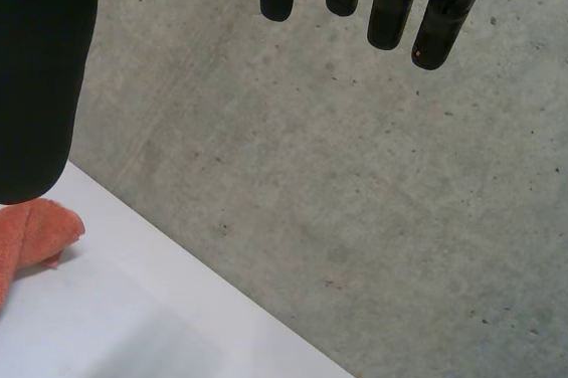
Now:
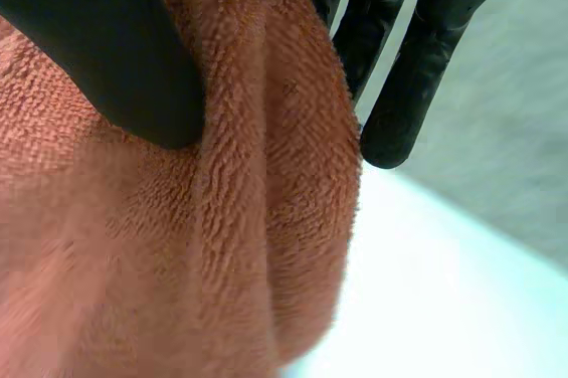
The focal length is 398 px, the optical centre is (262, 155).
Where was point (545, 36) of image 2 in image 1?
[334, 159]
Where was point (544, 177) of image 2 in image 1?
[330, 281]
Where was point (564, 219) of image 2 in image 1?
[344, 321]
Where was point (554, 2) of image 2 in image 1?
[341, 132]
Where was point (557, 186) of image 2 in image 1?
[339, 290]
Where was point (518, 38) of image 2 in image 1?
[314, 157]
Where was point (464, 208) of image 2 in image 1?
[265, 306]
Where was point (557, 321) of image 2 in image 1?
out of view
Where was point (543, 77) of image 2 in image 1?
[332, 194]
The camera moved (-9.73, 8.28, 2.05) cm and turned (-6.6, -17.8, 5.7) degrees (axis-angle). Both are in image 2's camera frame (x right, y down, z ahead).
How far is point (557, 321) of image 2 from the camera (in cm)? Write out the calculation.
In image 1: out of view, so can't triangulate
Depth by eye ≈ 46.2 cm
